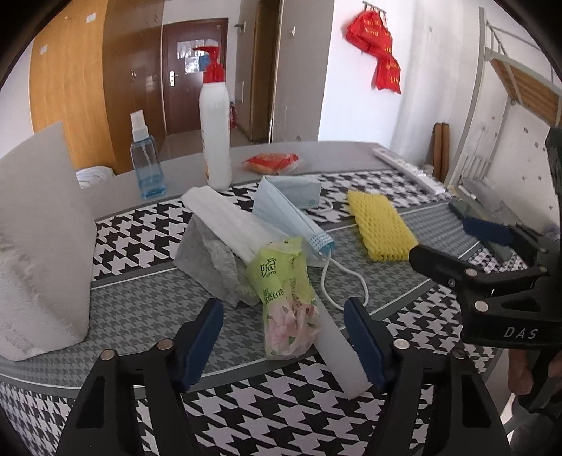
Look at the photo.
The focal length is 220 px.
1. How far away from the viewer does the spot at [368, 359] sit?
7.2 centimetres
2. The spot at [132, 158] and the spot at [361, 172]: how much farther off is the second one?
14.1 centimetres
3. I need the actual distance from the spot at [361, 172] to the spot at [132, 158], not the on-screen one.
37.6 centimetres
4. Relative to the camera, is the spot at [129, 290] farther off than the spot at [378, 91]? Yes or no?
no
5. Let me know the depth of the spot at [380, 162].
42.2 centimetres
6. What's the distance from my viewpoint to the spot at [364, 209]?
24.9 centimetres
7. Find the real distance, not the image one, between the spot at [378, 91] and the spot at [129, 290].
167.8 centimetres
